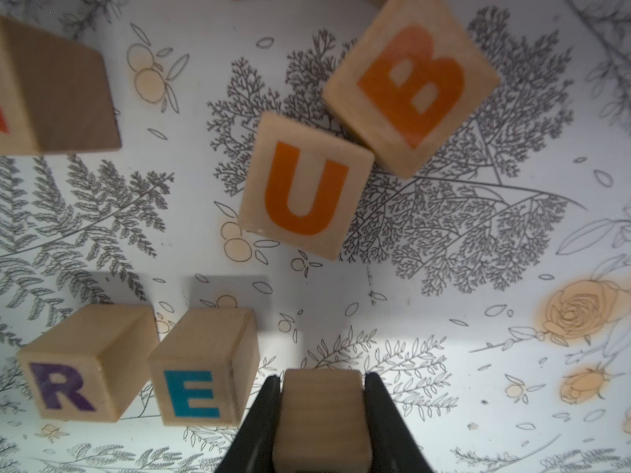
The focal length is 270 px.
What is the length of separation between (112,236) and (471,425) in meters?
0.182

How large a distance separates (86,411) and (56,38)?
4.42 inches

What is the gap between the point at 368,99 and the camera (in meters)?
0.061

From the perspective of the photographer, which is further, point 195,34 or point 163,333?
point 163,333

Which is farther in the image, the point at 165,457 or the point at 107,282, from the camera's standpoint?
the point at 165,457

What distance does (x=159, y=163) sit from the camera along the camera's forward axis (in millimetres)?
97

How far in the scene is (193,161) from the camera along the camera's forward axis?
9.7 centimetres

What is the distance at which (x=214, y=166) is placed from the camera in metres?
0.097

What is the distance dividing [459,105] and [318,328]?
92 mm

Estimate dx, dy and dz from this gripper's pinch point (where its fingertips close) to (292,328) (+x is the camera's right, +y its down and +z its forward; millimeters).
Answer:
(-12, -14, 22)

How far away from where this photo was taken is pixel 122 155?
97 millimetres

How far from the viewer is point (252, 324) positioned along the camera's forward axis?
0.112 metres

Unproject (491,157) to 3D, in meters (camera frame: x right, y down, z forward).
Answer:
(0.061, -0.026, 0.091)

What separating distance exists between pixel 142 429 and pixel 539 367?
197mm

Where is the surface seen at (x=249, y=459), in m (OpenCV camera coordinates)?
(-0.015, 0.048, 0.062)

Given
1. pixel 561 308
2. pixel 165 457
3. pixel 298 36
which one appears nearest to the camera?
pixel 298 36

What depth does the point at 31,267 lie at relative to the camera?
0.372 feet

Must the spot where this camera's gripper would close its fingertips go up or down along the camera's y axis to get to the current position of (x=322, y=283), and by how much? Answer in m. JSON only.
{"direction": "up", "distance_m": 0.033}

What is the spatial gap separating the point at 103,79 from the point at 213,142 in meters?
0.038

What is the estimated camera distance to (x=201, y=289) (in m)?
0.113

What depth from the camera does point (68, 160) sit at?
9.9 cm

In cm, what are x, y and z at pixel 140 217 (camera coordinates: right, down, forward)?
(-6.8, -0.7, 10.4)

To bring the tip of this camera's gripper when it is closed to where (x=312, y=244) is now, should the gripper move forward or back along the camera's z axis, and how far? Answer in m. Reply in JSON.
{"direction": "back", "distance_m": 0.022}

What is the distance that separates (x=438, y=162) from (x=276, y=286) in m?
0.076

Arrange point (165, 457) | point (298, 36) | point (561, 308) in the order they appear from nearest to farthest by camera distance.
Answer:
point (298, 36) < point (561, 308) < point (165, 457)

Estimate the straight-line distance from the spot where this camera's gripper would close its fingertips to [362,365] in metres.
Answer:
0.033

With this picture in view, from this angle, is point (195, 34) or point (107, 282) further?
point (107, 282)
